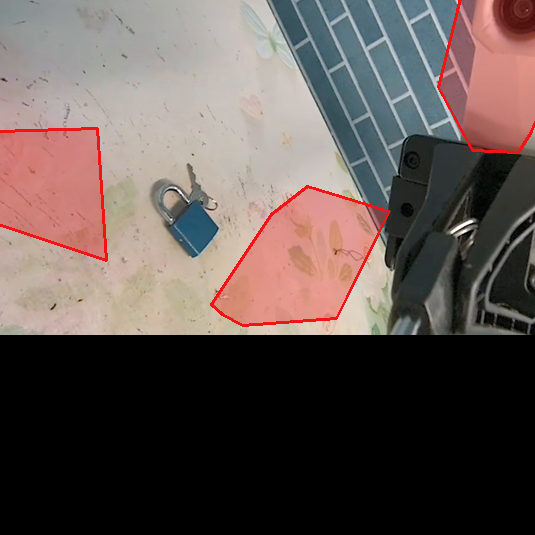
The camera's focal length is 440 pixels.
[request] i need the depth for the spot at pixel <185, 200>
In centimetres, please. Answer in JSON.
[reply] {"result_cm": 44.1}
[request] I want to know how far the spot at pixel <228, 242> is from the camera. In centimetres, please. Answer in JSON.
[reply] {"result_cm": 46.8}
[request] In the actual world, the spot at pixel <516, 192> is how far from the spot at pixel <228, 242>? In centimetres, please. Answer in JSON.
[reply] {"result_cm": 35.5}
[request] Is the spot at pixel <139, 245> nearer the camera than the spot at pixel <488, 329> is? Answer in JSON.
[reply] {"result": false}
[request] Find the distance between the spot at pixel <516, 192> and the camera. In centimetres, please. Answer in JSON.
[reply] {"result_cm": 13.9}
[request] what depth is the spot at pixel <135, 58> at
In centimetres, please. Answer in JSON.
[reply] {"result_cm": 46.3}
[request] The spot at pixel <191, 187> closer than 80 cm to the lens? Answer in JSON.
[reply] {"result": true}
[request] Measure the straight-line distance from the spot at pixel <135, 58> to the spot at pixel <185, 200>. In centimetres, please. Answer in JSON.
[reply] {"result_cm": 14.0}
